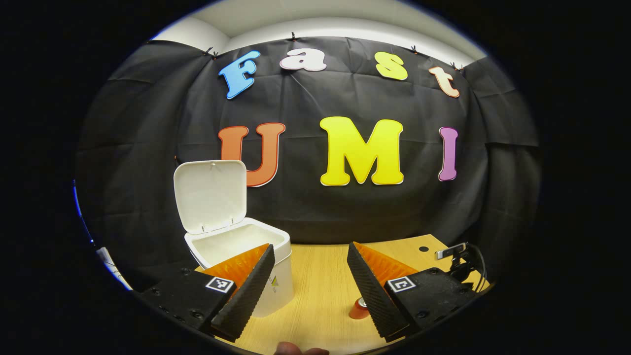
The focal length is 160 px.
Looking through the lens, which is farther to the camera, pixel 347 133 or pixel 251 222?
pixel 347 133

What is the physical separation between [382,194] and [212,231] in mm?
593

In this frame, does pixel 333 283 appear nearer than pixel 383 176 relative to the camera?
Yes

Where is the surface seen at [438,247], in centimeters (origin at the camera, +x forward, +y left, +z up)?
(52.4, -60.0, -36.7)

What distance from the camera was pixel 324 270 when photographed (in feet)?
1.634

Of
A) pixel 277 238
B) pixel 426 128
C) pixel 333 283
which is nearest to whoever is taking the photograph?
pixel 277 238

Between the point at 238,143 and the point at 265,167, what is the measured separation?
177 mm

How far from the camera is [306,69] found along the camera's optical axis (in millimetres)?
545

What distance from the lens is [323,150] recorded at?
0.575 m

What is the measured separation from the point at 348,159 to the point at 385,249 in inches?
18.49

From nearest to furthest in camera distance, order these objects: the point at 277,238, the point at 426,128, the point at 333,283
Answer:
1. the point at 277,238
2. the point at 333,283
3. the point at 426,128

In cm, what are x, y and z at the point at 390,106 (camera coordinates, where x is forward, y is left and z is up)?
(54.4, -31.8, 36.2)

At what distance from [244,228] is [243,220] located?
2.6 cm

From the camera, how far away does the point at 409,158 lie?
565mm

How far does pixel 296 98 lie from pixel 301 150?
0.853 feet

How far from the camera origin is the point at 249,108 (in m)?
0.576

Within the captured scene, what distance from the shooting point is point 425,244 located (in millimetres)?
571

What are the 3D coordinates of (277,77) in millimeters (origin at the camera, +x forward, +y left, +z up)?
(557, 173, 540)

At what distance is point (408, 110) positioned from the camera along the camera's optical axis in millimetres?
542

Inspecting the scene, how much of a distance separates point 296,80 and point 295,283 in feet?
2.964

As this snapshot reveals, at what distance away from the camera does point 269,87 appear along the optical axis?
0.563m

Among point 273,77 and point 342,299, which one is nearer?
point 342,299

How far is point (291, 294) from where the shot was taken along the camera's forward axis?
339 mm
